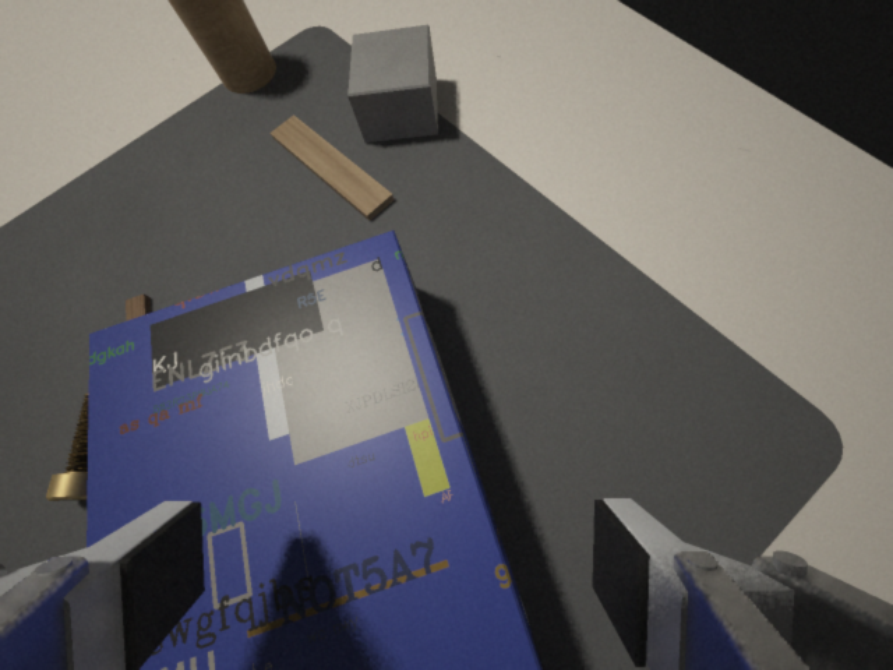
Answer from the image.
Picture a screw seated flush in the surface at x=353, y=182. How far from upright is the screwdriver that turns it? 0°
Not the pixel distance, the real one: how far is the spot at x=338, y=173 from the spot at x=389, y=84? 5.5 centimeters
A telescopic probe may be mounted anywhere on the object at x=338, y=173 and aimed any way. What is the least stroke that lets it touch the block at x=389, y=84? 1.6 centimeters
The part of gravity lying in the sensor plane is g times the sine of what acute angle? 22°
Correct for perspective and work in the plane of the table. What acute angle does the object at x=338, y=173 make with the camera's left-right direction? 45°
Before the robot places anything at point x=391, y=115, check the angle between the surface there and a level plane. 90°
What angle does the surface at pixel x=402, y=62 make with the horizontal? 0°
